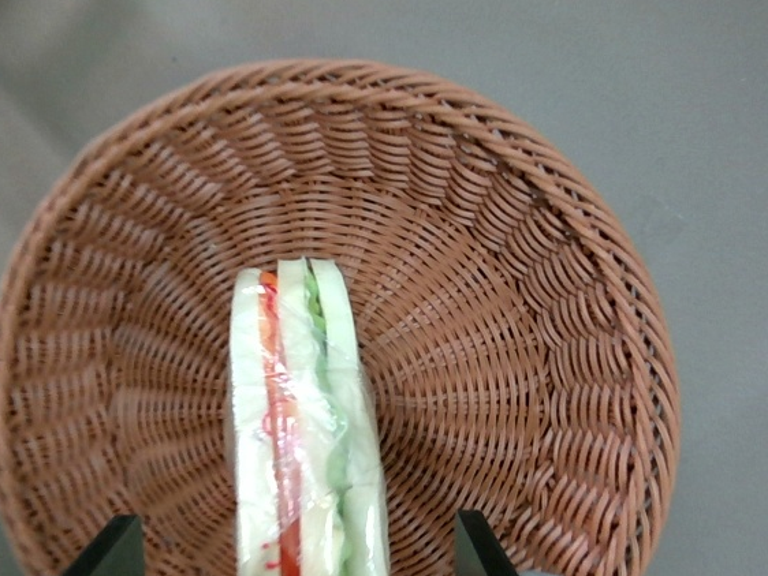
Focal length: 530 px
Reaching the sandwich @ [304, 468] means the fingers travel 0.2 centimetres to the right, 0.4 centimetres up and 1.0 centimetres forward.
